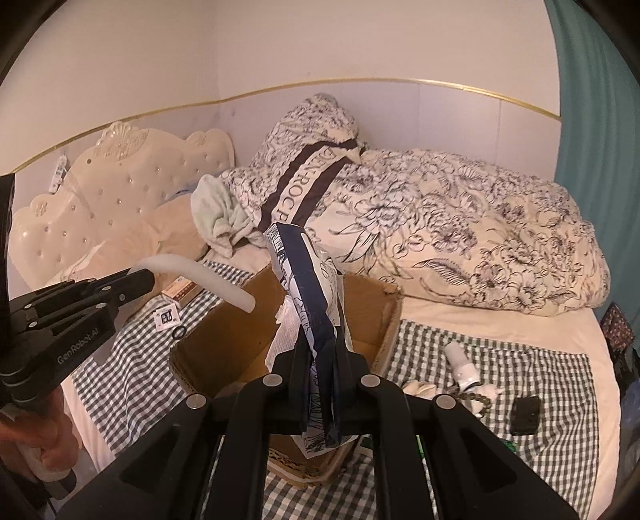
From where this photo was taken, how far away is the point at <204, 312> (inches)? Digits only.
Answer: 20.6
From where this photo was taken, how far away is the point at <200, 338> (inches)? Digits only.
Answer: 11.9
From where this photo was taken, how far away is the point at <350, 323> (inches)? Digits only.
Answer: 16.6
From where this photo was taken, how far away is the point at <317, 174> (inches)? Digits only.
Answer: 22.7
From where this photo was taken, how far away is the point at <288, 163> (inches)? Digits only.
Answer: 24.2
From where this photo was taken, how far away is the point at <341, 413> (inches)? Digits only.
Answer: 2.5
